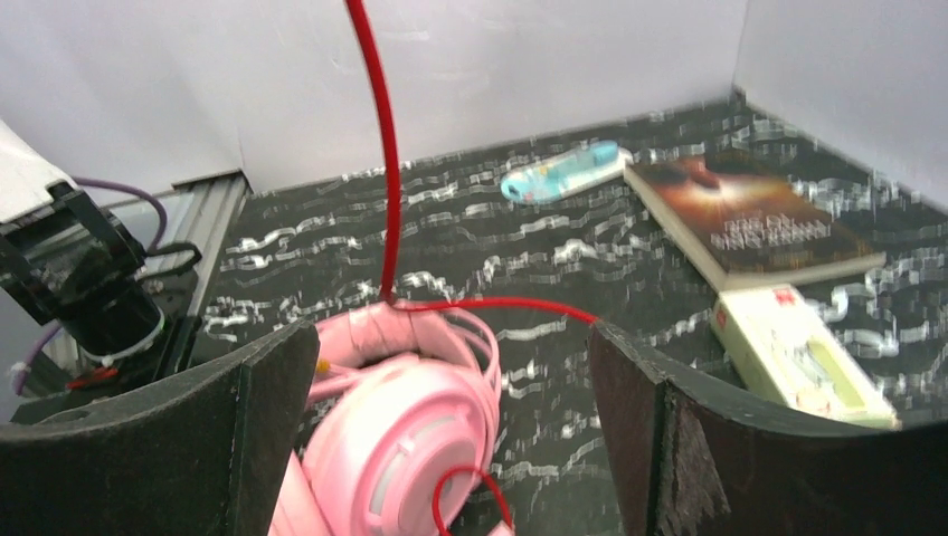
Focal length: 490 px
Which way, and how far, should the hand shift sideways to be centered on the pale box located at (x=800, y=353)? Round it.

Probably 22 cm right.

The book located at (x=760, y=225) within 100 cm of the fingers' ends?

yep

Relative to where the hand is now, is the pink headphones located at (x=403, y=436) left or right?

Easy: left.

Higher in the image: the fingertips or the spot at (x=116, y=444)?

In the image, the fingertips appear higher than the spot at (x=116, y=444).

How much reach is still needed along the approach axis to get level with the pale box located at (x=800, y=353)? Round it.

7 cm ahead.

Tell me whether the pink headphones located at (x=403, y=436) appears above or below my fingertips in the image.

In the image, the pink headphones located at (x=403, y=436) is below the fingertips.

